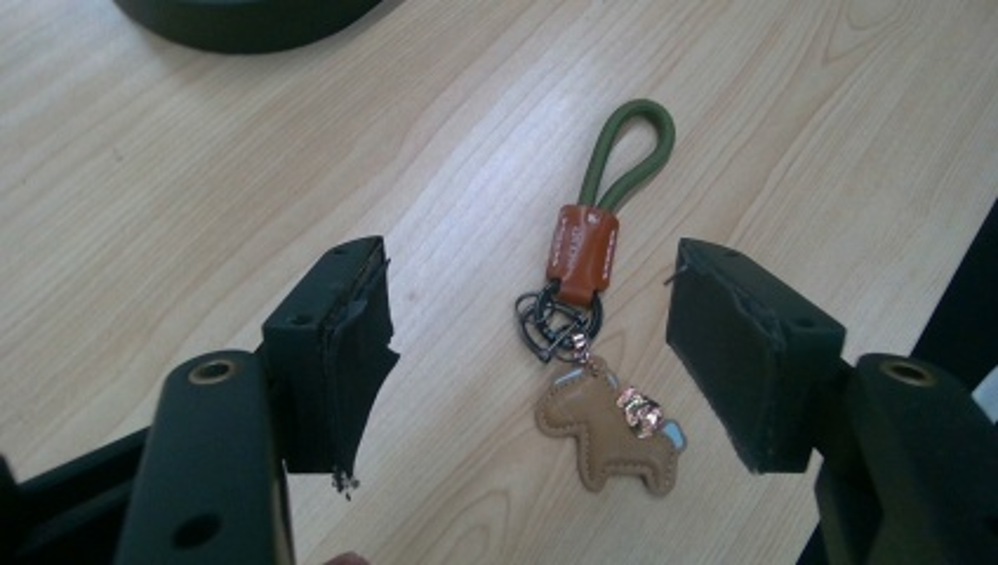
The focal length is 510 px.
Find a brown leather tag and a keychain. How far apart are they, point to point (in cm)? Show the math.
Brown leather tag: at (584, 241), depth ≈ 20.5 cm
Keychain: at (596, 410), depth ≈ 19.3 cm
Difference across the image ≈ 6.5 cm
Depth difference = 20.5 - 19.3 = 1.2 cm
Distance = √(difference across the image² + depth difference²) = √(6.5² + 1.2²) = 6.6 cm
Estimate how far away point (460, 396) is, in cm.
19.7
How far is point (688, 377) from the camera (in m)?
0.20
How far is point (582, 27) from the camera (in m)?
0.25
